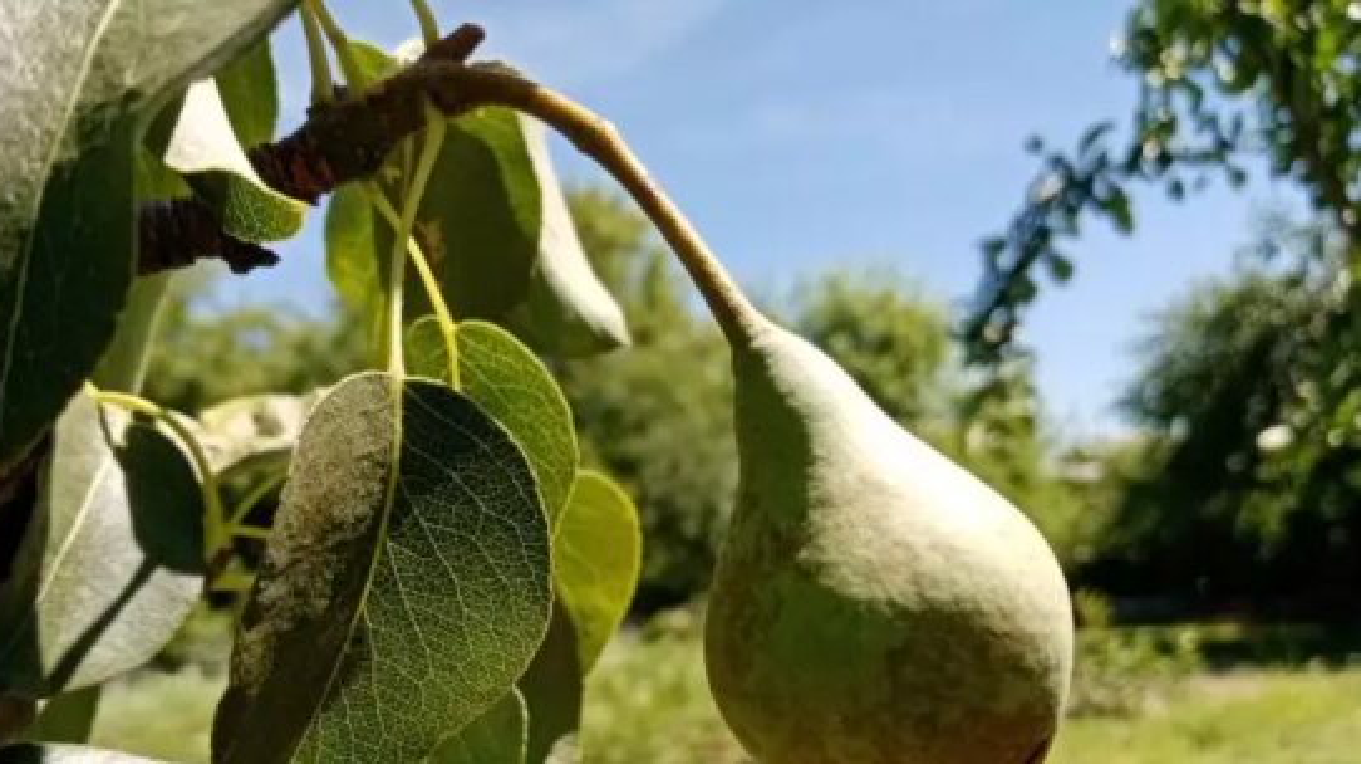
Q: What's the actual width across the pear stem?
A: Around 0.4 centimetres across.
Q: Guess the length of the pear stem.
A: 5.5 centimetres.
